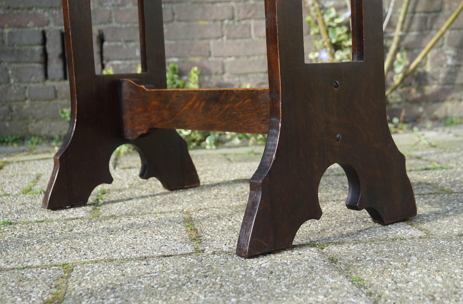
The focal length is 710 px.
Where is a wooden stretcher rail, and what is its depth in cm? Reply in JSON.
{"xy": [193, 109], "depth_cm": 114.1}
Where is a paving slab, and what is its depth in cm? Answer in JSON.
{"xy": [309, 232], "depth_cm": 106.3}
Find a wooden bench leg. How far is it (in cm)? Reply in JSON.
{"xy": [302, 200], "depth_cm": 99.9}
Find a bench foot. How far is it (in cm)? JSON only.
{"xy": [95, 166], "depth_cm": 126.1}
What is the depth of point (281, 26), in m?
0.959
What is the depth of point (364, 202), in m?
1.053
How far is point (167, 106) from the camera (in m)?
1.192
